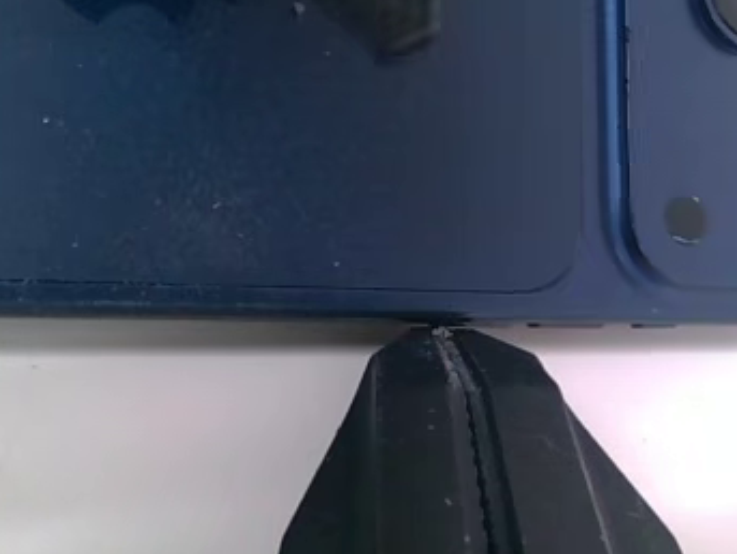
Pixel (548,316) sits 10 cm from the camera.
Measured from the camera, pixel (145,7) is 9 cm away.
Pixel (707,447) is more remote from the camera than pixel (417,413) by 4 cm.
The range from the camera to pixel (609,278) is 10 cm.
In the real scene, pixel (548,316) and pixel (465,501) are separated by 4 cm, point to point.
